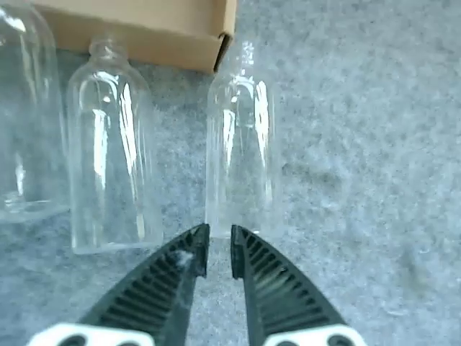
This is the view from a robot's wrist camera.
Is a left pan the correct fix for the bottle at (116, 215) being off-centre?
yes
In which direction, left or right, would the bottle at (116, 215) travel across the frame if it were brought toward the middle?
right
